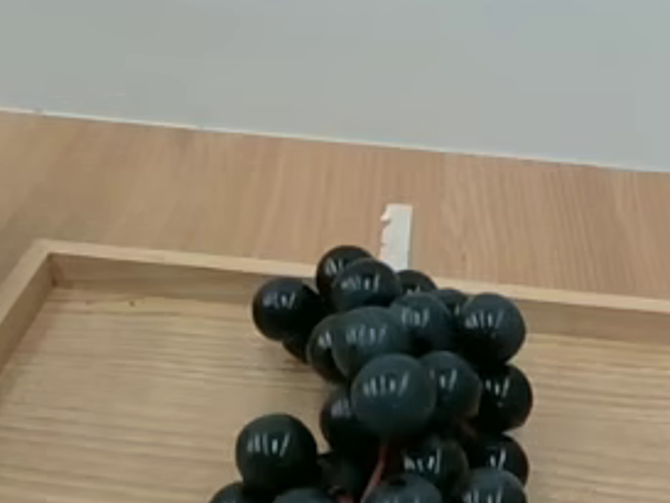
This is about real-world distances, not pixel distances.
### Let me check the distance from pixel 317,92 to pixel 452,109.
6.7 cm

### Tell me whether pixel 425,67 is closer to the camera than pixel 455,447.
no

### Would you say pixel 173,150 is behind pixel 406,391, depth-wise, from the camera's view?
yes

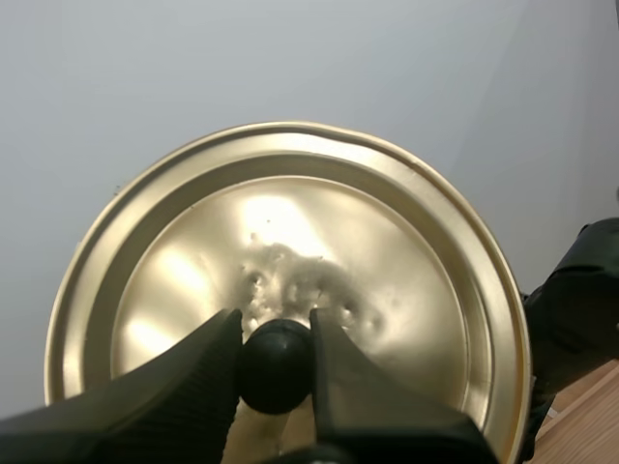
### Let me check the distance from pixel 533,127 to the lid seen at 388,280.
55.8 cm

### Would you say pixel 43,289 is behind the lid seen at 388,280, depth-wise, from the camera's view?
yes

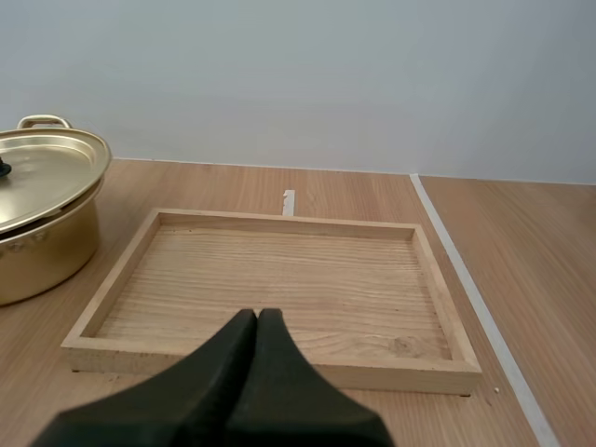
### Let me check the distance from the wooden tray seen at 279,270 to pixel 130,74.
30.4 cm

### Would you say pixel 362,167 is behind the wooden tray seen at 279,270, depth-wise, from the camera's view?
yes

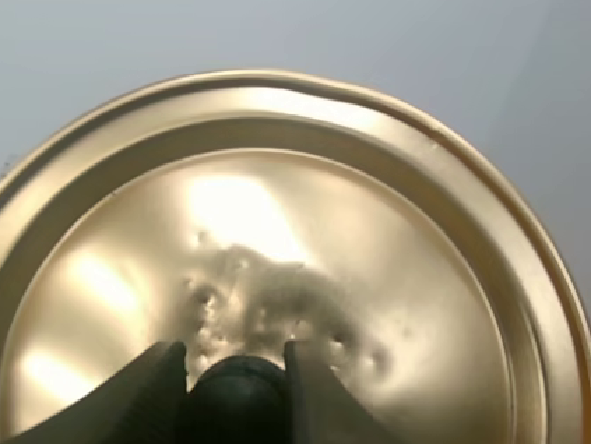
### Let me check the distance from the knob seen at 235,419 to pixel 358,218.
6.2 cm

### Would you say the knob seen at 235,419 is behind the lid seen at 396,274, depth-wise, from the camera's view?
no

